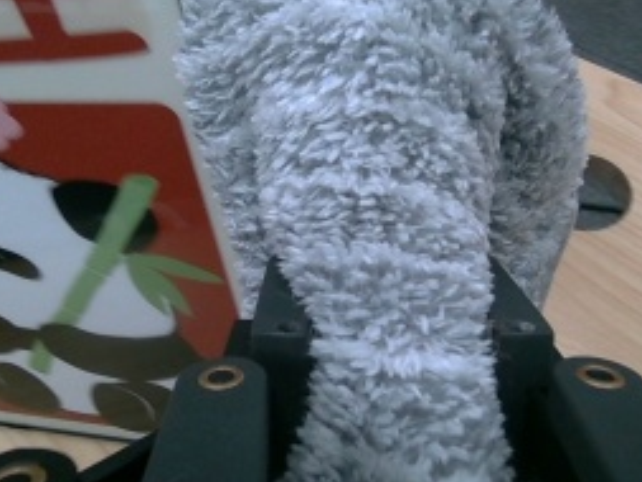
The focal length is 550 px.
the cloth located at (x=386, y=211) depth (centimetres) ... 8
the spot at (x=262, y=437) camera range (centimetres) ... 6
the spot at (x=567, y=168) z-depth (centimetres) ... 9
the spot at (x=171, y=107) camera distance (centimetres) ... 14
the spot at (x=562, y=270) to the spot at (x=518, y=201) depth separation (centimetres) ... 17
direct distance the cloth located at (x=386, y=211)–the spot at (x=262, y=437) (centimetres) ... 4
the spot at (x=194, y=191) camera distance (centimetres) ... 15
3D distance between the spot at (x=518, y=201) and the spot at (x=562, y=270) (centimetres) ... 20
